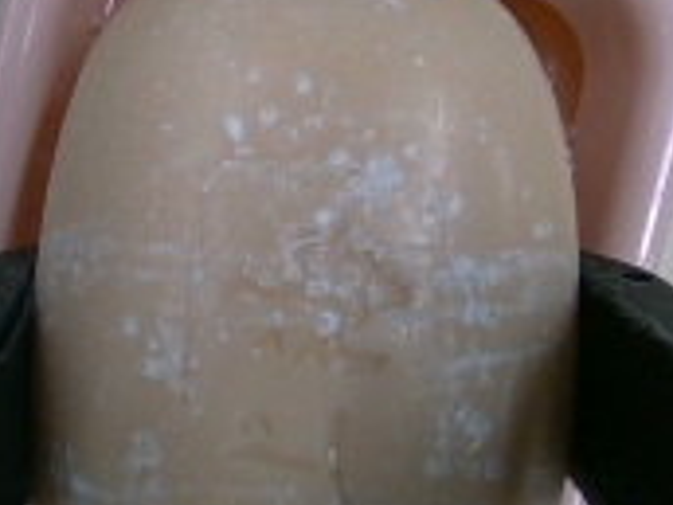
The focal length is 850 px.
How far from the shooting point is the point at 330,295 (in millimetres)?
73

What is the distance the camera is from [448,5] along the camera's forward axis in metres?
0.08

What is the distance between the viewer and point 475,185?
77 mm

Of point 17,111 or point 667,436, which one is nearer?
point 667,436

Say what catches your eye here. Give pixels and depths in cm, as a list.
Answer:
- pink soap dish (643, 21): 10.7 cm
- soap bar (303, 315): 7.3 cm

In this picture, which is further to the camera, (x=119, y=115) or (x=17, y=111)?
(x=17, y=111)

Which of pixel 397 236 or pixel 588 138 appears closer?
pixel 397 236

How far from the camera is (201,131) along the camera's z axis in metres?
0.07

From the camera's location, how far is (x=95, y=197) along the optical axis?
0.245 ft

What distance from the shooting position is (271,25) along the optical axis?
7.6 cm

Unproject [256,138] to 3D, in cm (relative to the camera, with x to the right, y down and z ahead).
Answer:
(-0.7, -1.0, 7.3)

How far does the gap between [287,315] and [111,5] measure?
5.4 cm

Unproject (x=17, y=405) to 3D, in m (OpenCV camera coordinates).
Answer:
(-0.030, 0.014, 0.077)

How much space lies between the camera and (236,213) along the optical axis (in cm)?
7.2

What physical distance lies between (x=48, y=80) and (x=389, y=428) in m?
0.06

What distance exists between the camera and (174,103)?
7.4 cm

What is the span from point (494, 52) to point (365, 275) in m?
0.03
